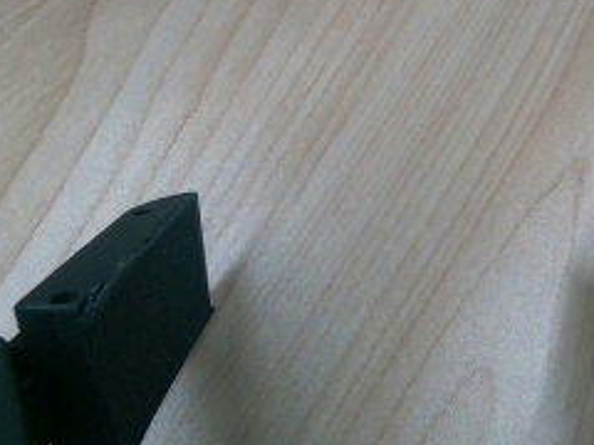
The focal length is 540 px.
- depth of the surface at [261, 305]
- 4.1 in
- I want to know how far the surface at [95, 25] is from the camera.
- 5.6 in
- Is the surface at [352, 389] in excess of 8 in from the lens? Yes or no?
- No
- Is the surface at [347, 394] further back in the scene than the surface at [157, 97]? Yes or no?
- No
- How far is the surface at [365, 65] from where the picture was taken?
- 5.0 in
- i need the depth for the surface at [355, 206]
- 4.4 in
